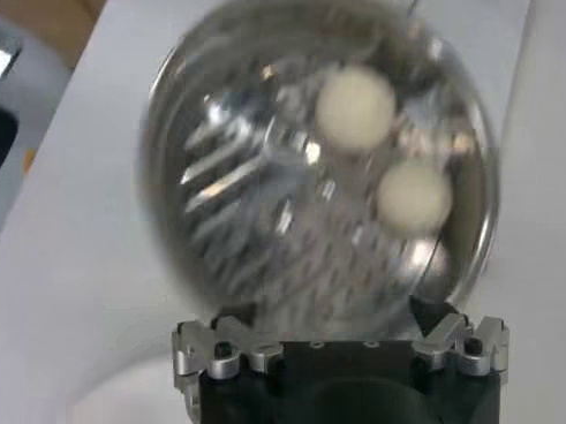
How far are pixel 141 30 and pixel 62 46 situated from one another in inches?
29.35

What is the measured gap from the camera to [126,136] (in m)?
0.469

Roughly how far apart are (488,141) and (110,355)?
456 mm

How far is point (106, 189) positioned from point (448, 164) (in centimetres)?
37.8

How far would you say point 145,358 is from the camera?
1.473ft

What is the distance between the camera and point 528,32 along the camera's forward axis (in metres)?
0.629

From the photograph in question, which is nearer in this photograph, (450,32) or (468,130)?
(468,130)

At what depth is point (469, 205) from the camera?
1.096ft

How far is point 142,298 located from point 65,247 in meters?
0.101

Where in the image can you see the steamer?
[315, 173]

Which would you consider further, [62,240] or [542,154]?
[542,154]

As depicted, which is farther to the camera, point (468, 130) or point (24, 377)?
point (24, 377)

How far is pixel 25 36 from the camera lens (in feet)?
2.924

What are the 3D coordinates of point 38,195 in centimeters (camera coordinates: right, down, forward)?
(-26.9, -1.8, 44.4)

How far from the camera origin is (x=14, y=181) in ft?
3.044

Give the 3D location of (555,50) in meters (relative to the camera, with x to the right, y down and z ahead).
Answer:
(0.435, -0.260, 0.569)

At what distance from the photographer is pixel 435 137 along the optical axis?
1.154 ft

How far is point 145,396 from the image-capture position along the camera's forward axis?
43.2 centimetres
